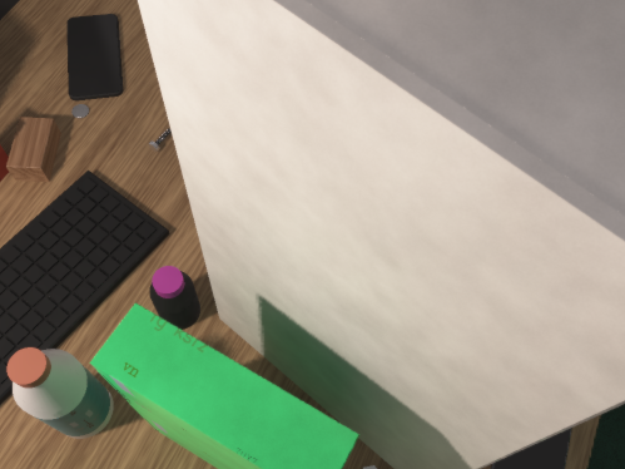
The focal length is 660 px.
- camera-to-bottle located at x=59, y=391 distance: 0.56 metres
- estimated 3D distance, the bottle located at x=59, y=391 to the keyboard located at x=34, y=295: 0.20 metres
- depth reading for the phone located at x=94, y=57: 0.88 metres
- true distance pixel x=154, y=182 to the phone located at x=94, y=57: 0.21 metres
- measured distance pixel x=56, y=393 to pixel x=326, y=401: 0.26 metres
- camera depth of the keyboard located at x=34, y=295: 0.73 metres
